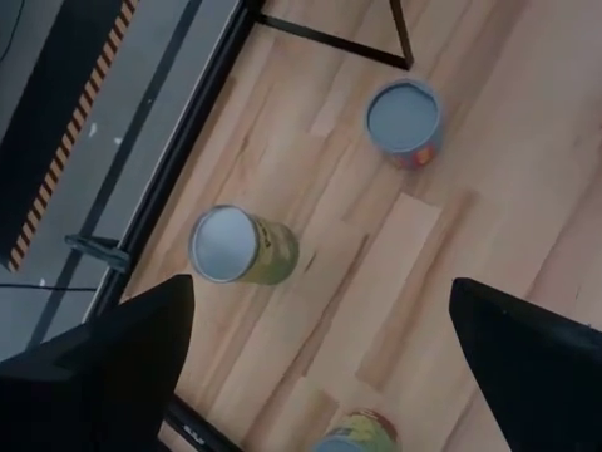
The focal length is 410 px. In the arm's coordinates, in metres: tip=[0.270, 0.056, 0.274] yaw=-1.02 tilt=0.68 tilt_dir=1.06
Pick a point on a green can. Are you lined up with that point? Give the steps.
Green can: pixel (363, 433)
Going straight down, the gripper lands at: (423, 319)
Gap right in the picture ≈ -0.047 m
Gap up in the picture ≈ -0.088 m
Picture right, in the arm's axes = (cos(yaw), sin(yaw)) = (cos(-1.02), sin(-1.02)) = (0.523, -0.852)
Picture up, in the arm's axes = (-sin(yaw), cos(yaw)) = (0.852, 0.523)
Move = gap right × picture right + gap up × picture up = -0.047 × (0.523, -0.852) + (-0.088) × (0.852, 0.523) = (-0.100, -0.006) m
New position = tip + move = (0.270, 0.056) + (-0.100, -0.006) = (0.170, 0.050) m
Distance to move = √((-0.100)² + (-0.006)²) = 0.100 m
Lined up (within 0.02 m)? 0.100 ≥ 0.02, so no
